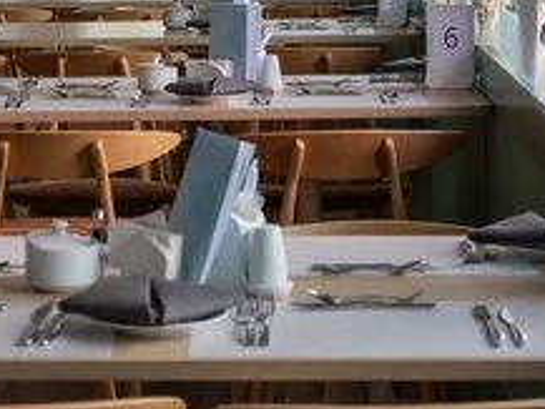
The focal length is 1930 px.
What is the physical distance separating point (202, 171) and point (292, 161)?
1.50m

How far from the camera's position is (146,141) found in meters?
4.55

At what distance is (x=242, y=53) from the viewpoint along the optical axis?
5616 mm

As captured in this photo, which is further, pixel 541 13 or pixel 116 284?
pixel 541 13

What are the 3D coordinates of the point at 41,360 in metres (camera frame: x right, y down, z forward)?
(-0.31, 0.21, 2.57)

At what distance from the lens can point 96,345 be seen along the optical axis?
2.65 meters

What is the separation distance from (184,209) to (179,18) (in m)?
4.48

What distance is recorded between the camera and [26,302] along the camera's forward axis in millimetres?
2890

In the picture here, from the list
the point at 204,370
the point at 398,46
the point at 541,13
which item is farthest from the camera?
the point at 398,46

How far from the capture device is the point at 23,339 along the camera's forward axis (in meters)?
2.65

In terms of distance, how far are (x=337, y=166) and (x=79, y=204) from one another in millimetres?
1028

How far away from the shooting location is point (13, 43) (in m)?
6.98

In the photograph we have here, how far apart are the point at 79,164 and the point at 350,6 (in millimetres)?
4190

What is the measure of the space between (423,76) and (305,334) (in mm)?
3202

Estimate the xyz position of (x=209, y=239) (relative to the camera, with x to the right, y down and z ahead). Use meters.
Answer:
(-0.10, 0.05, 2.94)

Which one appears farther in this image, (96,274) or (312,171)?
(312,171)

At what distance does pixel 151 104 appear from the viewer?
519 centimetres

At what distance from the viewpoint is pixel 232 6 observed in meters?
5.63

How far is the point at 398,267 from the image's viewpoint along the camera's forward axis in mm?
3134

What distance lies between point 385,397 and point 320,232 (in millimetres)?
1191

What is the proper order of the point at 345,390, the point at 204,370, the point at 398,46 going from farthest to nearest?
the point at 398,46 → the point at 345,390 → the point at 204,370

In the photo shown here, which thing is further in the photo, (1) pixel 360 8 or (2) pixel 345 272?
(1) pixel 360 8

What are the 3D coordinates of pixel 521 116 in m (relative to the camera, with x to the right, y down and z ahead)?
(0.62, -0.22, 4.82)
